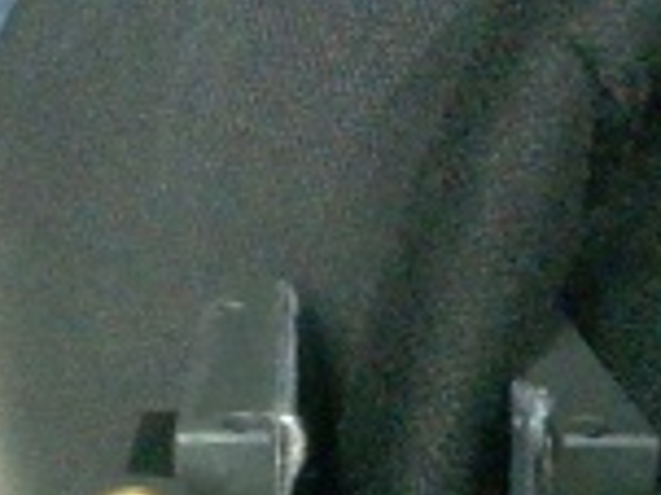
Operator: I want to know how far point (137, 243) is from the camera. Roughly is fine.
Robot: About 6 inches.
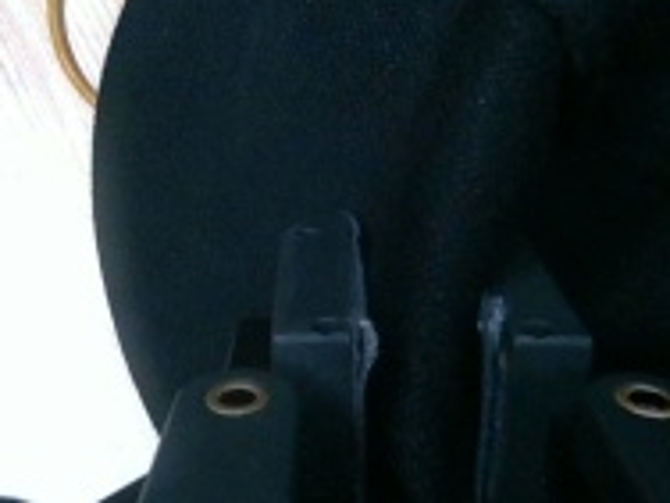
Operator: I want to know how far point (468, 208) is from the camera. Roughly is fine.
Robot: About 3 inches.
